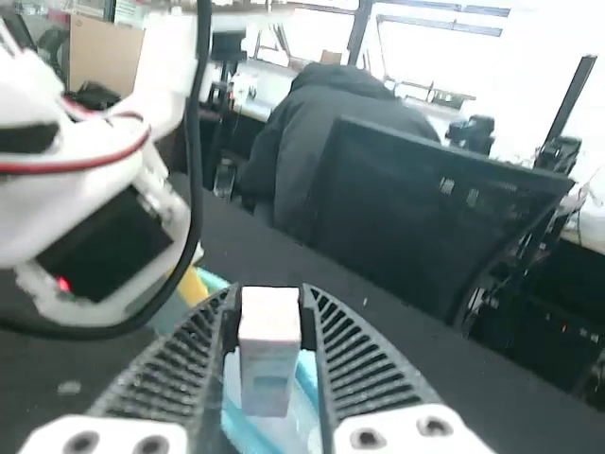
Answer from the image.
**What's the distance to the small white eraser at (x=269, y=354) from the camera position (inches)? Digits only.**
4.8

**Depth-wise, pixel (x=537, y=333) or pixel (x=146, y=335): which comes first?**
pixel (x=146, y=335)

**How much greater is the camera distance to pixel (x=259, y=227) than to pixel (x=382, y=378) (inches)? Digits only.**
20.5

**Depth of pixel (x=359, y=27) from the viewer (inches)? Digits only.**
113.8

